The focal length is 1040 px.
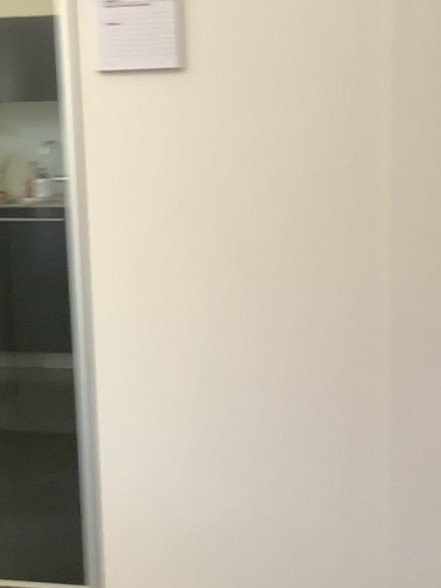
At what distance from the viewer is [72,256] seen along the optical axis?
2624 millimetres

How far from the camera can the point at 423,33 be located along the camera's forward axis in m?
2.34

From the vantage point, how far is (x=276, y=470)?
8.55 feet

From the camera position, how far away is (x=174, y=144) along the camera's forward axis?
251 centimetres

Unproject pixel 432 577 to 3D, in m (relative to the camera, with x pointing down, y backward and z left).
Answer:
(0.70, -2.58, -0.52)

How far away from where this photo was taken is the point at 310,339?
253 cm

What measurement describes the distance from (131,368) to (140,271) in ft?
0.82

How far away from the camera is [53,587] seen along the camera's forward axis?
2847 mm

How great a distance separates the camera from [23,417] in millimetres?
4741

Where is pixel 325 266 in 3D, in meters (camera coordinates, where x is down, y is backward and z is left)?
(-0.07, -2.49, -0.25)

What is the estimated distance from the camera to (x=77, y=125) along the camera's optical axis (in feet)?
8.29

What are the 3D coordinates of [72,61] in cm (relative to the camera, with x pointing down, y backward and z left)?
(-56, -250, 36)

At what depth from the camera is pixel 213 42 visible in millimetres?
2440
